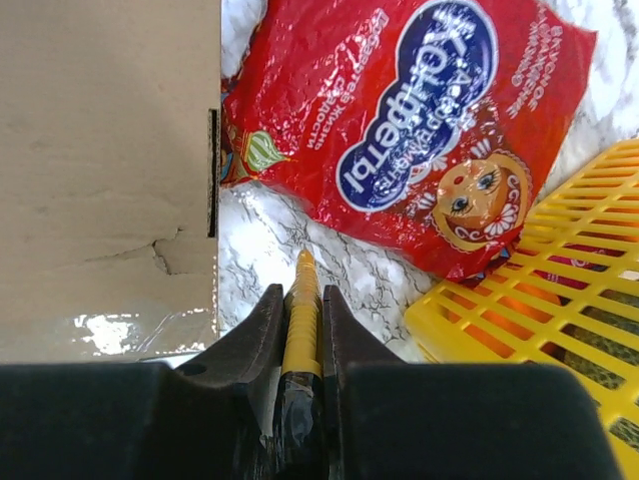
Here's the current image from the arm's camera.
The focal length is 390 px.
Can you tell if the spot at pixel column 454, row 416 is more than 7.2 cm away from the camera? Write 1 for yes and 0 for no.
0
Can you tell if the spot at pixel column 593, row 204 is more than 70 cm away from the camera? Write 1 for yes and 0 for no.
0
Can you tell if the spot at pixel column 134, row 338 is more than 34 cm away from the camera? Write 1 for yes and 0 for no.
0
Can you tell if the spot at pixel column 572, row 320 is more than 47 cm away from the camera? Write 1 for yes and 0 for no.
0
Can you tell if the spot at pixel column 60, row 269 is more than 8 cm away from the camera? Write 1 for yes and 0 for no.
1
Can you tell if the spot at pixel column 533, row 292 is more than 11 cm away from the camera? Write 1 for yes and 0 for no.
1
